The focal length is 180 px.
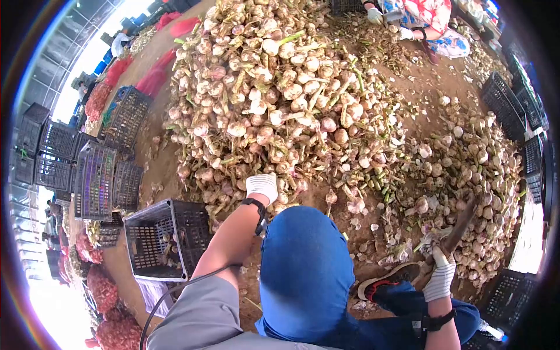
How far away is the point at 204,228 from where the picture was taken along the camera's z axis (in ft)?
2.20

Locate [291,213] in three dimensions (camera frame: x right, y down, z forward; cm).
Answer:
(1.4, 4.7, 25.9)

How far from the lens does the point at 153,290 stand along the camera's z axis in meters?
0.51

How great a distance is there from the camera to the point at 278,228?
25.2cm

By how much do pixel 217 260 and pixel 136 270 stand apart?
656mm

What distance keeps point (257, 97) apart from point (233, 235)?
17.19 inches

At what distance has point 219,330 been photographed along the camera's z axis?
0.15 metres

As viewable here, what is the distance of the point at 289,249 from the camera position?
0.736 ft

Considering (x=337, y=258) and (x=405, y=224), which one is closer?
(x=337, y=258)

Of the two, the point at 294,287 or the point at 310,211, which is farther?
the point at 310,211

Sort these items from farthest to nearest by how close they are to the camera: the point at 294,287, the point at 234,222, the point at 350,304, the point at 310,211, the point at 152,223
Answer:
the point at 152,223 → the point at 350,304 → the point at 234,222 → the point at 310,211 → the point at 294,287

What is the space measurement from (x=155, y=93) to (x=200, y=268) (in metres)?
1.32

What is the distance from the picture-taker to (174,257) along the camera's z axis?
67.5 cm

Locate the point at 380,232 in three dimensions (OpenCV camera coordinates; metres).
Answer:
(0.362, 0.185, 0.567)

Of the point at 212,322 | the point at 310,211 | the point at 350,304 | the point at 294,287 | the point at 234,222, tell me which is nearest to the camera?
the point at 212,322

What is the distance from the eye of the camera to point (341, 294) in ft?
0.82

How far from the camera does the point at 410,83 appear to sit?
61.2cm

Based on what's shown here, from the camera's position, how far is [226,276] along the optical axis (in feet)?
0.80

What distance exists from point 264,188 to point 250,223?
0.474 ft

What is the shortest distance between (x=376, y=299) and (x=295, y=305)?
40.5 cm

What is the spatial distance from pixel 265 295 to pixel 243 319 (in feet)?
1.94

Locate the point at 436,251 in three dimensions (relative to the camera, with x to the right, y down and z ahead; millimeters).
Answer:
(327, 148, 250)

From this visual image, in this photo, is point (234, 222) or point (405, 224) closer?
point (234, 222)
